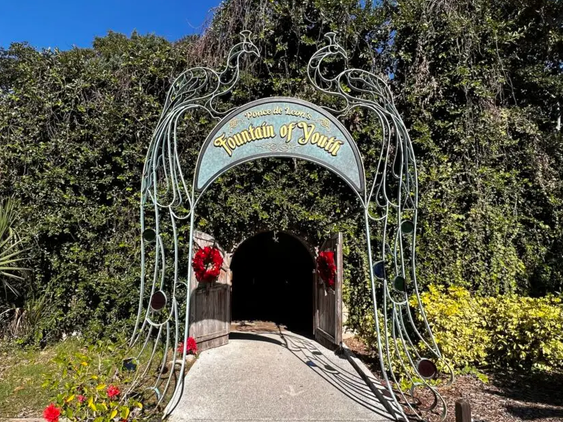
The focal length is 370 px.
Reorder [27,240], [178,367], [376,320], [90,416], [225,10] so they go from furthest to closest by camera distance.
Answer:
[225,10] → [27,240] → [178,367] → [376,320] → [90,416]

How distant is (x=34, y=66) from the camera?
307 inches

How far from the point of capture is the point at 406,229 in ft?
14.9

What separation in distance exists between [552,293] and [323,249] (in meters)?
4.54

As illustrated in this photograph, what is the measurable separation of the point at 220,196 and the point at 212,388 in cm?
366

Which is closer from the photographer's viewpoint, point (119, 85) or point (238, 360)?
point (238, 360)

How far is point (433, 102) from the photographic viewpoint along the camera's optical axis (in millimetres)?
8032

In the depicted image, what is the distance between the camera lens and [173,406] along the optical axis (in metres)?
4.18

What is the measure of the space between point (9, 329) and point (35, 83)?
5.09 metres

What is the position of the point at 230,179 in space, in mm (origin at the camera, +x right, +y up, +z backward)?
(-1070, 642, -7552)

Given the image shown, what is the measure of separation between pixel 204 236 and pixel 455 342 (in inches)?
179

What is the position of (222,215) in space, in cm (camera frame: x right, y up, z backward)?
(-120, -9, -736)

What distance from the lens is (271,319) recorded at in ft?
36.5

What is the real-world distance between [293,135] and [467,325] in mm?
4034

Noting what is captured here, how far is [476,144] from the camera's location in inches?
311

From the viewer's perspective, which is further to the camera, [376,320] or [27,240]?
[27,240]

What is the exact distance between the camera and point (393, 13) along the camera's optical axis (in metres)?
8.27

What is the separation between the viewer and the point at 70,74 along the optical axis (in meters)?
7.81

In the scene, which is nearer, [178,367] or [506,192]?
[178,367]

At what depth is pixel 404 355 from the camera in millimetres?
5738

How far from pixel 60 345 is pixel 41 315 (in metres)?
0.70

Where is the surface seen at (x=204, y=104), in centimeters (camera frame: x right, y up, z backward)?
(-123, 169, -579)

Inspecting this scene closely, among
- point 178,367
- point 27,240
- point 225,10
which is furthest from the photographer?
point 225,10
